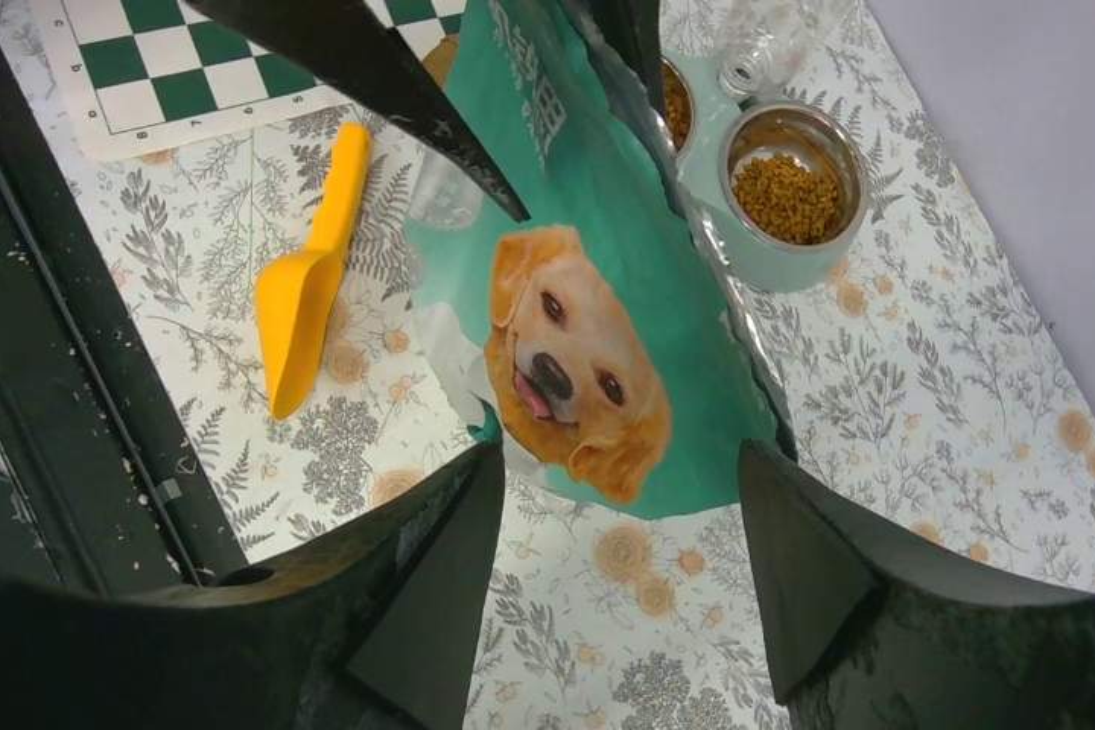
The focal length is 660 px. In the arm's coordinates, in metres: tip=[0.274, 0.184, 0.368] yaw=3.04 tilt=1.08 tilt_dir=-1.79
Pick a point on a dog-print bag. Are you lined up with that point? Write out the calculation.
Dog-print bag: pixel (578, 342)
Where the gripper would land if lowered straight down: (553, 474)
Offset right in the image ≈ 0.003 m
Offset up in the image ≈ 0.047 m
Image right, in the arm's axes = (cos(yaw), sin(yaw)) = (cos(3.04), sin(3.04)) = (-0.995, 0.101)
Image up, in the arm's axes = (-sin(yaw), cos(yaw)) = (-0.101, -0.995)
Move = offset right × image right + offset up × image up = 0.003 × (-0.995, 0.101) + 0.047 × (-0.101, -0.995) = (-0.008, -0.046) m
Goal = tip + move = (0.274, 0.184) + (-0.008, -0.046) = (0.266, 0.138) m
Distance to move = √((-0.008)² + (-0.046)²) = 0.047 m
Lined up (within 0.02 m)? 0.047 ≥ 0.02, so no
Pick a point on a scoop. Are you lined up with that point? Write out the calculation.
Scoop: pixel (297, 285)
Where the gripper would land if lowered straight down: (553, 474)
Offset right in the image ≈ -0.155 m
Offset up in the image ≈ 0.128 m
Image right, in the arm's axes = (cos(yaw), sin(yaw)) = (cos(3.04), sin(3.04)) = (-0.995, 0.101)
Image up, in the arm's axes = (-sin(yaw), cos(yaw)) = (-0.101, -0.995)
Move = offset right × image right + offset up × image up = -0.155 × (-0.995, 0.101) + 0.128 × (-0.101, -0.995) = (0.141, -0.143) m
Goal = tip + move = (0.274, 0.184) + (0.141, -0.143) = (0.415, 0.041) m
Distance to move = √(0.141² + (-0.143)²) = 0.201 m
Lined up (within 0.02 m)? 0.201 ≥ 0.02, so no
